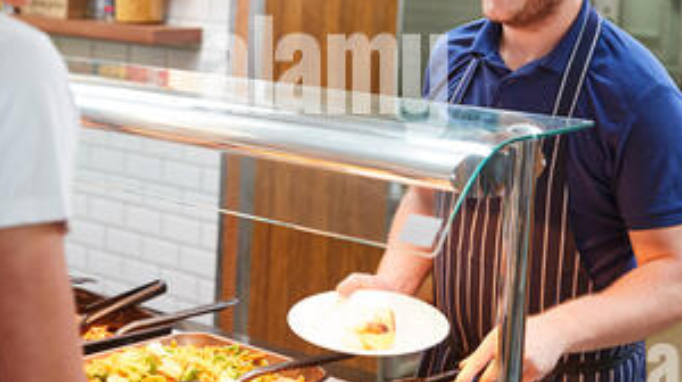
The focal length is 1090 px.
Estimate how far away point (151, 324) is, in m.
1.981
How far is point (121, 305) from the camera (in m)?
2.092
